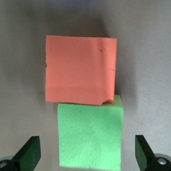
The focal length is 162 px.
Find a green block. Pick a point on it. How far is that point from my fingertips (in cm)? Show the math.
Where the fingertips would meet: pixel (87, 137), depth ≈ 16.4 cm
Green block: pixel (89, 136), depth ≈ 14.7 cm
Forward = object depth - fingertip depth = 14.7 - 16.4 = -1.7 cm
Right of the fingertips ≈ 0.3 cm
Down from the fingertips ≈ -0.7 cm
Straight-line distance = sqrt(forward^2 + right^2 + down^2) = sqrt((-1.7)^2 + 0.3^2 + (-0.7)^2) = 1.9 cm
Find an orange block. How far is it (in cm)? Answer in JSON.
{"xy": [79, 69], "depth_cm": 14.0}
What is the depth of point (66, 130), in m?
0.148
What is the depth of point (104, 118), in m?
0.144
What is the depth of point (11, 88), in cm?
21.1
